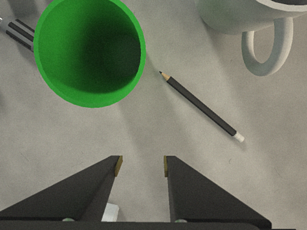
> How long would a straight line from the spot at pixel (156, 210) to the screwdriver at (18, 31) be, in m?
About 0.248m, straight-line.
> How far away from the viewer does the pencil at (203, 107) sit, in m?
The camera is 0.235m from the pencil at (203, 107).
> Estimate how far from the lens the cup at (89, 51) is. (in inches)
It's 8.0in away.
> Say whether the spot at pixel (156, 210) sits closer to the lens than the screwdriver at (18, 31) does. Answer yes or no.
no
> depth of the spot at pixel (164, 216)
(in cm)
Looks like 27.7cm.
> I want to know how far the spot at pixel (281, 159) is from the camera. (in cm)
The spot at pixel (281, 159) sits about 25.0cm away.
